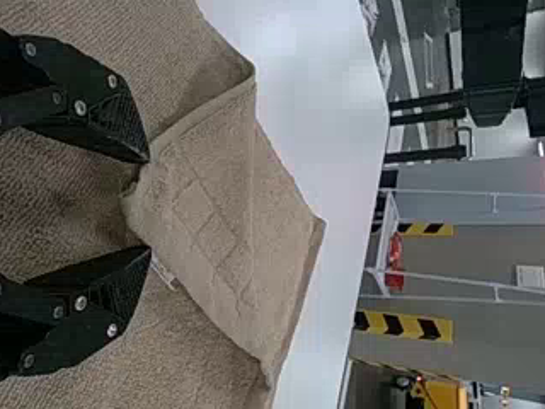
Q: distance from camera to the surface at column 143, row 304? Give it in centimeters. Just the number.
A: 21.1
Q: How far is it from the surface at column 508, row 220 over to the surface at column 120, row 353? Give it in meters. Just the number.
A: 2.378
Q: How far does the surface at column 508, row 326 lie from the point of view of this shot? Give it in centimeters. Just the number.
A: 175.9
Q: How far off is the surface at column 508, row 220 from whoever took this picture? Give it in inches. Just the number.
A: 82.3
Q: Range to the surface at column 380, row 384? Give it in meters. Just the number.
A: 3.745
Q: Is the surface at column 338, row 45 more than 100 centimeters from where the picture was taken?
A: no
